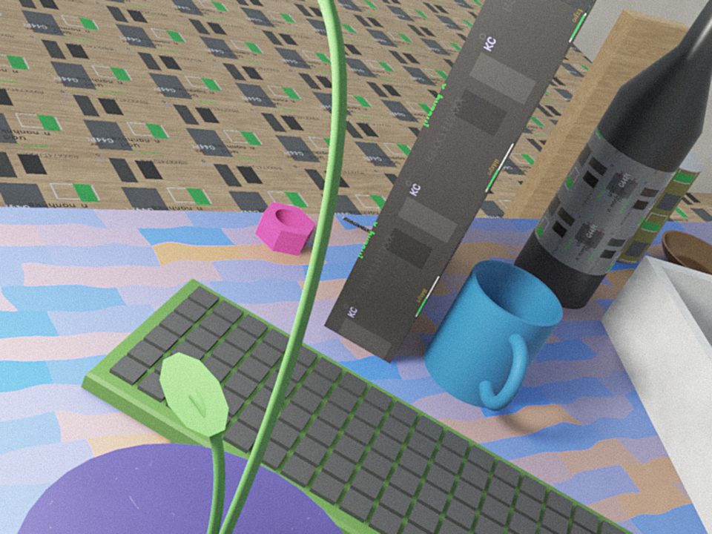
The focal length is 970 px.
1. Tell which is farther away: the bowl seen at x=687, y=251 or the nut seen at x=285, y=228.
The bowl
2. Estimate how far from the lens the keyboard seen at x=331, y=430 is. Answer in inches.
23.1 in
3. What depth would a depth sensor at the camera report for the mug seen at x=492, y=334? Answer in inches.
26.0 in
